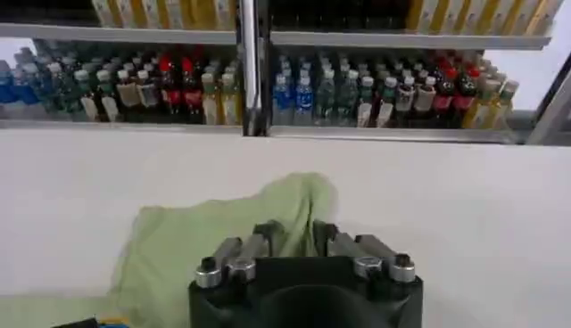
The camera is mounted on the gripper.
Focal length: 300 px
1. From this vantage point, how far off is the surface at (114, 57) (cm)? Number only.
95.1
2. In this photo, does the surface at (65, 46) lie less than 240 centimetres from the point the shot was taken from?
yes
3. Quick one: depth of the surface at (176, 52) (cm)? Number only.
96.2
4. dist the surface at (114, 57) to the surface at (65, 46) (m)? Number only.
0.191
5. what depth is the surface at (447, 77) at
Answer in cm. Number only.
93.0
